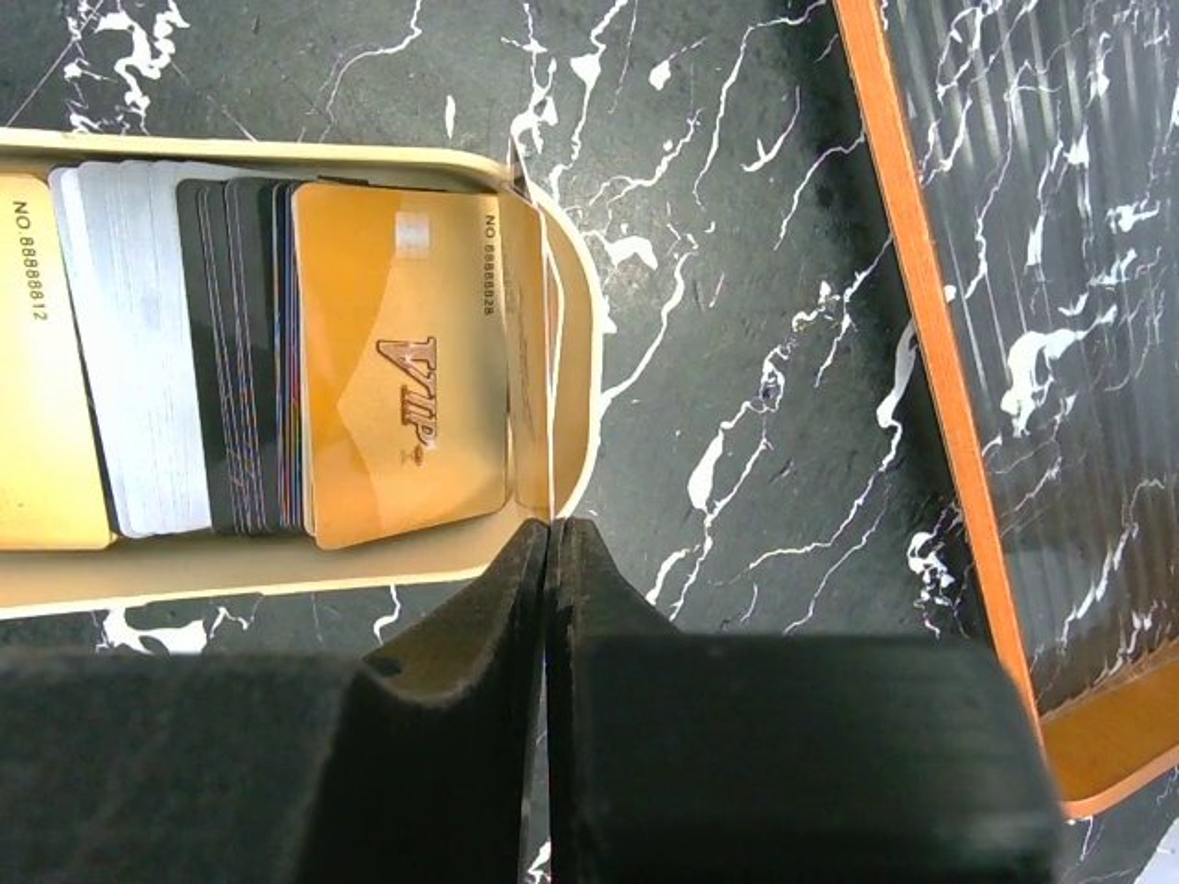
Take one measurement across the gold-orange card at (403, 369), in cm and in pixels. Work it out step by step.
Actual span ≈ 8.5 cm
Edges: (394, 189), (412, 530)
Apparent span = √((412 − 394)² + (530 − 189)²) = 341 px
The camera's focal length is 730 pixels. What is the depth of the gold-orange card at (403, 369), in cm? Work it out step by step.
Depth = focal length × actual span ÷ apparent span = 730 × 8.5 ÷ 341 = 18.2 cm
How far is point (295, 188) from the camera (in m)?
0.15
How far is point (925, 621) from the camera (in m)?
0.29
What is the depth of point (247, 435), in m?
0.17
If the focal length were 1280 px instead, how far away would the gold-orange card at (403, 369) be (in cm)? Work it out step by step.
Depth = focal length × actual span ÷ apparent span = 1280 × 8.5 ÷ 341 = 31.9 cm
